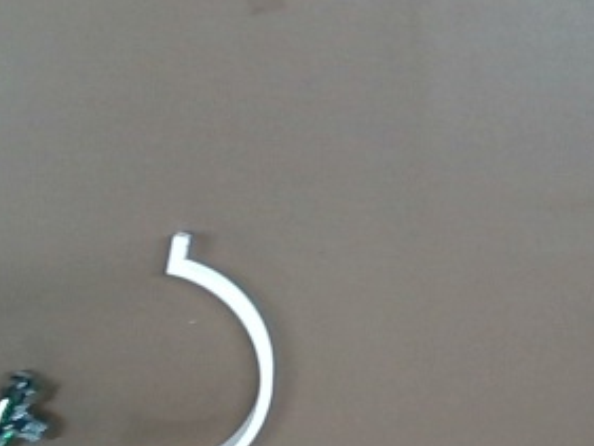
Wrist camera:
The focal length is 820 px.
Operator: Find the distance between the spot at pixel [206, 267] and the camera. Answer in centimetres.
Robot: 55.4 cm.
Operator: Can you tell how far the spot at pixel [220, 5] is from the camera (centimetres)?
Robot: 53.1 cm.
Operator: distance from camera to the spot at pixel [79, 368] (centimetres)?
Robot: 56.2 cm.
